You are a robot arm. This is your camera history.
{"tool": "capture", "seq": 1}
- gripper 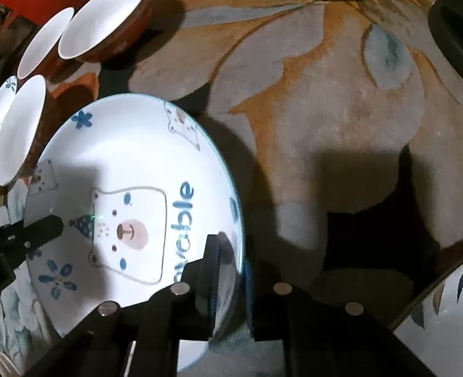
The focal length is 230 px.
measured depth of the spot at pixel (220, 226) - 127 millimeters.
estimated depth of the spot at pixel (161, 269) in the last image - 143 millimeters.
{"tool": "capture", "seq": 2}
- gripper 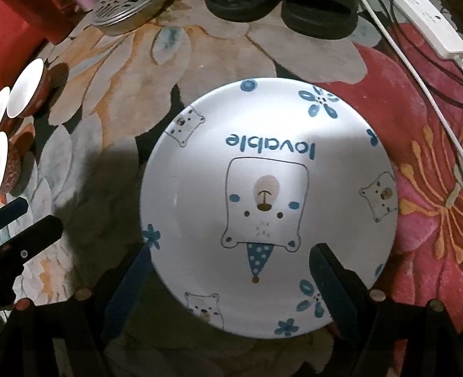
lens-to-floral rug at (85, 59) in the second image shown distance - 281 millimeters.
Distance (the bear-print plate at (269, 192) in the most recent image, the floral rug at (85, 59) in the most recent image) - 351 millimeters.
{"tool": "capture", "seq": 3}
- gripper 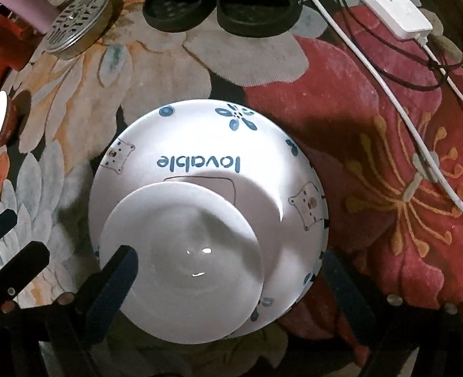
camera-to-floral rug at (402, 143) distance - 203 millimeters.
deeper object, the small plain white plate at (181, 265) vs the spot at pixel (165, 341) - The spot at pixel (165, 341).
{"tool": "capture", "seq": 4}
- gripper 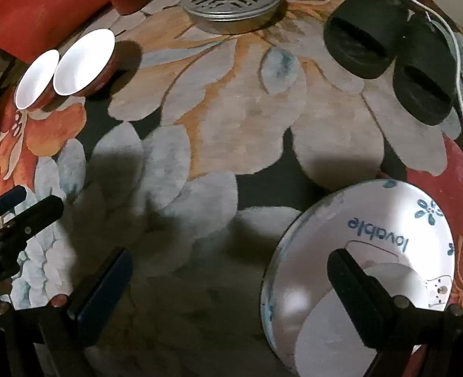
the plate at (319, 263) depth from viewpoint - 176 millimeters.
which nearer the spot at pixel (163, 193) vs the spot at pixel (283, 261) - The spot at pixel (283, 261).
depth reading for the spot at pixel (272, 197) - 225 millimeters.
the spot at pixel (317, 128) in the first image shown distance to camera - 139 millimeters.
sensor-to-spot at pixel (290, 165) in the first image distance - 140 millimeters.
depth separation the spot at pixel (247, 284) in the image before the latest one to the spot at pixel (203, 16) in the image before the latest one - 95 millimeters.
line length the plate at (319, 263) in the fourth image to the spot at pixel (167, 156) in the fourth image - 184 millimeters.
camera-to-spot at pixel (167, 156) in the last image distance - 244 millimeters.
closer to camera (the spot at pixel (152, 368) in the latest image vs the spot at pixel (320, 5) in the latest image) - The spot at pixel (152, 368) in the latest image.
